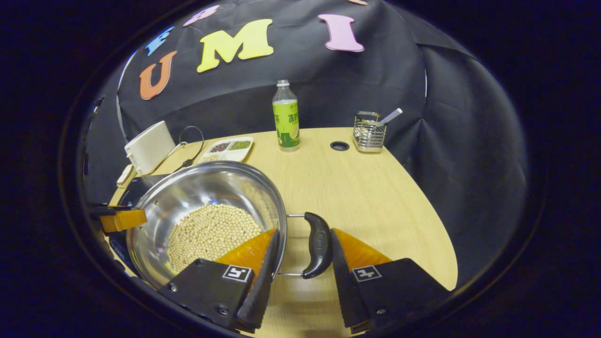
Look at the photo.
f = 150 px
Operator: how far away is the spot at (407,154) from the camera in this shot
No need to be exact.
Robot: 72 cm
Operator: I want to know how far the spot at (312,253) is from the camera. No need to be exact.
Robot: 11 cm
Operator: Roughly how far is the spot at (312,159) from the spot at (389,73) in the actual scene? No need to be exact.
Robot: 60 cm
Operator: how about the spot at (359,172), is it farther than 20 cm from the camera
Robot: yes
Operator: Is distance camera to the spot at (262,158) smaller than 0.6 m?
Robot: yes
